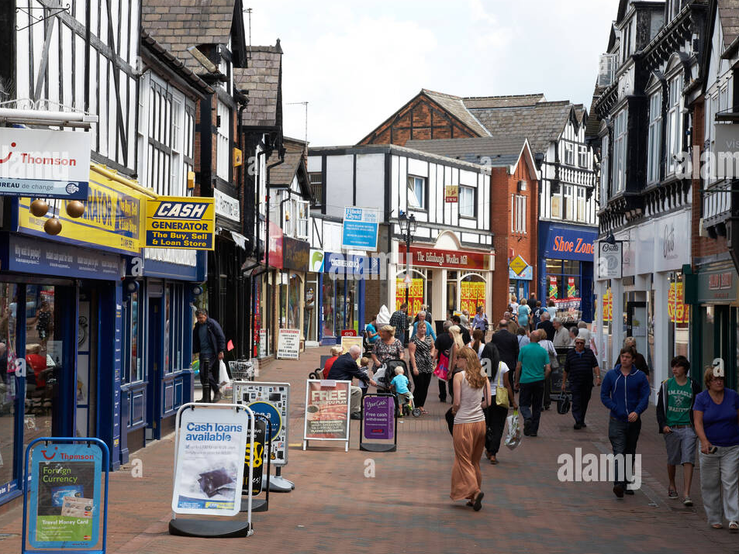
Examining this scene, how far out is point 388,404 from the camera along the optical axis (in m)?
17.6

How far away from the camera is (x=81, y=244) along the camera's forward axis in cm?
1268

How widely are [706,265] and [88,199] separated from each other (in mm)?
11834

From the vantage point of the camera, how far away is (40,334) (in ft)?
41.3

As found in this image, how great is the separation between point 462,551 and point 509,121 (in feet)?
191

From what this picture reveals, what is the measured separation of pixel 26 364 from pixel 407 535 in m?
4.53

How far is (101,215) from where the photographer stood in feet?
44.5

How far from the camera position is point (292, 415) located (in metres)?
21.5

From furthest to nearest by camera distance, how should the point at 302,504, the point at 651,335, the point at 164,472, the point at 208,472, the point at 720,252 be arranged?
the point at 651,335
the point at 720,252
the point at 164,472
the point at 302,504
the point at 208,472

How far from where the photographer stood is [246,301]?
102ft

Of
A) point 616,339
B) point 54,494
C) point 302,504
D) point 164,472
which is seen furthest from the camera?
point 616,339

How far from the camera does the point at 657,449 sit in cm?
1773

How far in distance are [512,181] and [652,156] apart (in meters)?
32.8

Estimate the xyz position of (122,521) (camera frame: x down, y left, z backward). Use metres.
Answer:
(2.37, 2.40, -10.86)

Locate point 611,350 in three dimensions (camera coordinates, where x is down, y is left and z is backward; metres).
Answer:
(2.08, -6.84, -31.78)

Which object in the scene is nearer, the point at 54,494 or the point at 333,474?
the point at 54,494

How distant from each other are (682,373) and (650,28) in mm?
16840

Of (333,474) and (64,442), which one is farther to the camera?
(333,474)

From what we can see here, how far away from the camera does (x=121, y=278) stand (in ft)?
50.4

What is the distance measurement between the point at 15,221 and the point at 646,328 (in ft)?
64.4

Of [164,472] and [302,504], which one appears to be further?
[164,472]

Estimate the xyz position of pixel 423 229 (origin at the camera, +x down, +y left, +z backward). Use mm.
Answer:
(-2224, -2519, -53034)

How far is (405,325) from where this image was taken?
3098 centimetres
